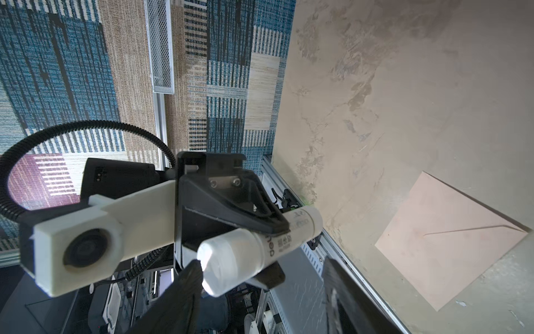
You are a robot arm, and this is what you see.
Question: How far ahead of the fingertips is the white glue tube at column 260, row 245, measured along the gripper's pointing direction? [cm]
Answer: 1.2 centimeters

